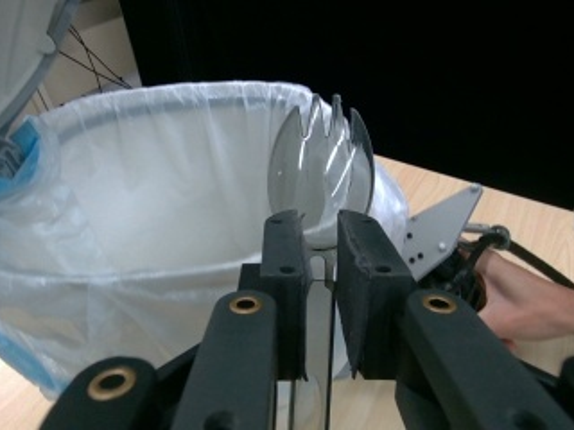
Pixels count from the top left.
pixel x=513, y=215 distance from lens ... 52 cm.
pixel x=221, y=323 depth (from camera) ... 7 cm.
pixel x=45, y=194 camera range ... 24 cm.
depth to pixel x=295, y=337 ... 8 cm.
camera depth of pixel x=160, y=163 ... 33 cm.
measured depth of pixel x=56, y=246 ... 25 cm.
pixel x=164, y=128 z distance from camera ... 31 cm.
